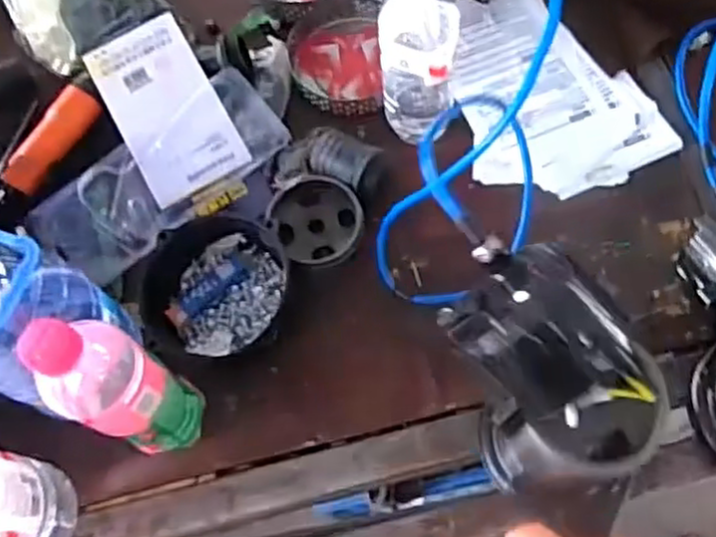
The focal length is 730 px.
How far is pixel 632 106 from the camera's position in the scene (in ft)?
2.362

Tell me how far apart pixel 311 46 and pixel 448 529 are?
50.1 cm

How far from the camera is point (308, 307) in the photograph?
68.2cm

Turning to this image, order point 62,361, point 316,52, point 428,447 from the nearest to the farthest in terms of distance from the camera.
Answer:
point 62,361
point 428,447
point 316,52

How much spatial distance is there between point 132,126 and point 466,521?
1.578 feet

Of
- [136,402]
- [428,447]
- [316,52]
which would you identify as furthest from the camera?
[316,52]

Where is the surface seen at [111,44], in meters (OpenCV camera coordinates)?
(-0.254, -0.234, 0.745)

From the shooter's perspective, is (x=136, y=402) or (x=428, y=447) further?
(x=428, y=447)

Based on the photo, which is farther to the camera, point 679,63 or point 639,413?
point 679,63

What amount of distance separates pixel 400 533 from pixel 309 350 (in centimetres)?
16.8

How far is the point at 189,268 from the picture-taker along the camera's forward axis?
2.224 ft

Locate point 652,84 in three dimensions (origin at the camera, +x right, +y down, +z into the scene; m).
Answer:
(0.309, -0.194, 0.728)

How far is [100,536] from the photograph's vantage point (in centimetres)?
62.9

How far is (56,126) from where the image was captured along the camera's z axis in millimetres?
736

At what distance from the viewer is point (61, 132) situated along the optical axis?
737mm

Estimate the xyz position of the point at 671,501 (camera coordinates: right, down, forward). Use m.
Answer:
(0.550, 0.400, 1.304)

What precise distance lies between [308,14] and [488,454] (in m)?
0.503

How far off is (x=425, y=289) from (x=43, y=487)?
346 millimetres

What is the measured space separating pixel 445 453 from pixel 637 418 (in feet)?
0.750

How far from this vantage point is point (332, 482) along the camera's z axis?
0.635 metres

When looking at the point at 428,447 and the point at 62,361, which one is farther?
the point at 428,447

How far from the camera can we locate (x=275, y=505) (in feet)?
2.077

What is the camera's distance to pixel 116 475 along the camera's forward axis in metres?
0.647
